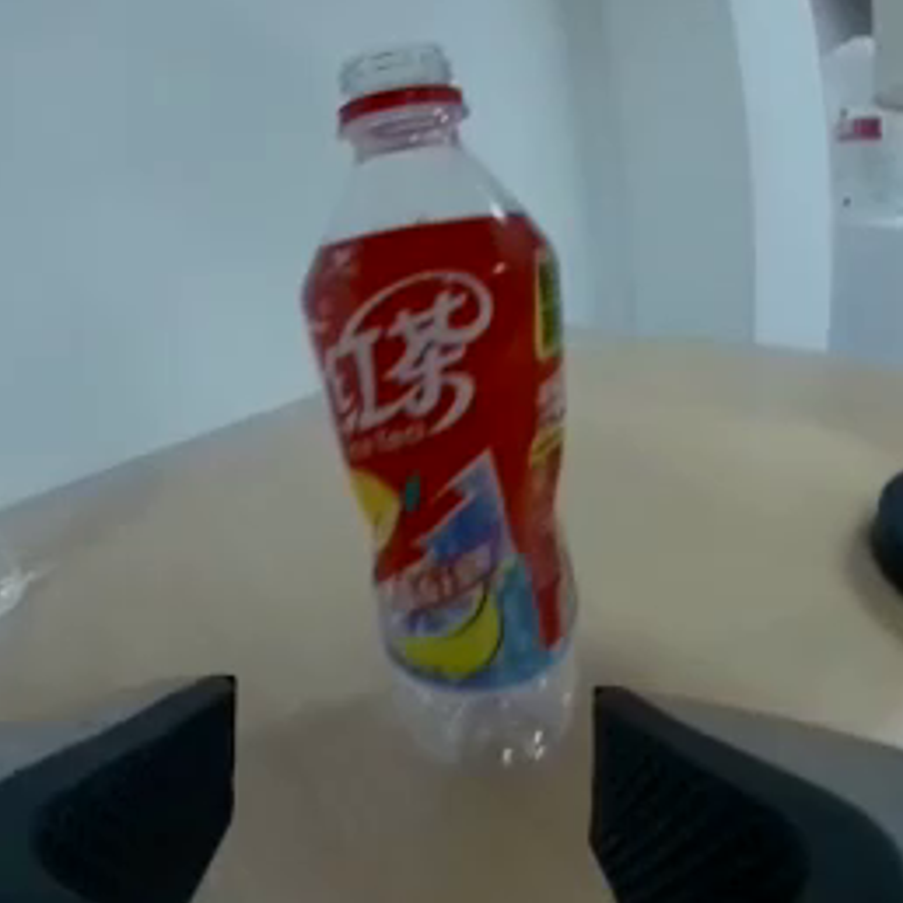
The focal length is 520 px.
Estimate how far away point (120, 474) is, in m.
0.498
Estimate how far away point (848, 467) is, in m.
0.287
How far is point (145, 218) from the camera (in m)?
0.497
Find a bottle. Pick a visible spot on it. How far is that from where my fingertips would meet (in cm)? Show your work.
Where the fingertips would meet: pixel (390, 680), depth ≈ 10.7 cm
Bottle: pixel (428, 295), depth ≈ 10.4 cm
Forward = object depth - fingertip depth = 10.4 - 10.7 = -0.3 cm
Right of the fingertips ≈ 0.8 cm
Down from the fingertips ≈ -8.1 cm
Total distance = sqrt(forward^2 + right^2 + down^2) = sqrt((-0.3)^2 + 0.8^2 + (-8.1)^2) = 8.1 cm
